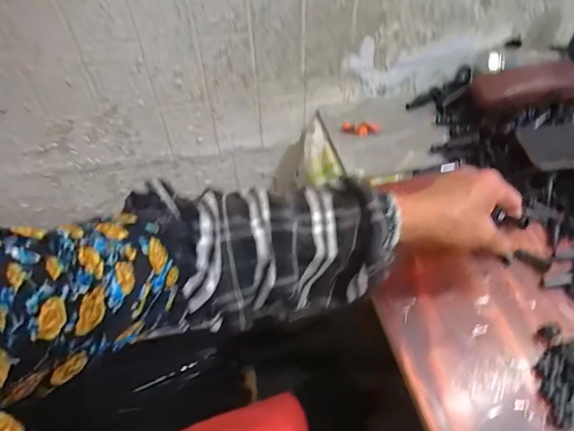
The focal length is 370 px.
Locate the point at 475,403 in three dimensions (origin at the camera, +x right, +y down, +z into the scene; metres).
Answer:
(0.162, 0.162, 0.296)

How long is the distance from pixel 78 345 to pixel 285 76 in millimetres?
524

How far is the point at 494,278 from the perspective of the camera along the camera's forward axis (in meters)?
0.383

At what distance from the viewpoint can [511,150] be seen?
1.586 ft

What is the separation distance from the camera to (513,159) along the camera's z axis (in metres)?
0.481

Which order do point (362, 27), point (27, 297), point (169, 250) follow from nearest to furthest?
point (27, 297) < point (169, 250) < point (362, 27)

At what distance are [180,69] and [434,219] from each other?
0.443m

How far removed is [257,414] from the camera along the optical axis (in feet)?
1.650

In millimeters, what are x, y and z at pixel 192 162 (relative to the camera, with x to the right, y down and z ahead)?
(-172, -94, 699)

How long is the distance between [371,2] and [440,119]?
8.13 inches

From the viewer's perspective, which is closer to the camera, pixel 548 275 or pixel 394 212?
pixel 394 212

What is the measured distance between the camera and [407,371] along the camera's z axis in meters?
0.321

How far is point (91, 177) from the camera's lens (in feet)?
2.219

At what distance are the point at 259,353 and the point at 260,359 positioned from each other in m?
0.018

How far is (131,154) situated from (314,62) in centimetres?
34.6

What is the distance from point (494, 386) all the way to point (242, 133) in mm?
540

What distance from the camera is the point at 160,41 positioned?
0.548m

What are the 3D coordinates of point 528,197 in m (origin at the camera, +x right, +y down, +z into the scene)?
(0.299, -0.022, 0.439)

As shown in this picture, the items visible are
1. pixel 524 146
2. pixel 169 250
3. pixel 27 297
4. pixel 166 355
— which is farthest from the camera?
pixel 166 355

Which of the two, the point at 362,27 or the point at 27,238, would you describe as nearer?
the point at 27,238

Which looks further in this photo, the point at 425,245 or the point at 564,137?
the point at 564,137

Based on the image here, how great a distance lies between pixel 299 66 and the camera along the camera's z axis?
61.3 cm

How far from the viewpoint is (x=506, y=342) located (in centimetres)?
33.0
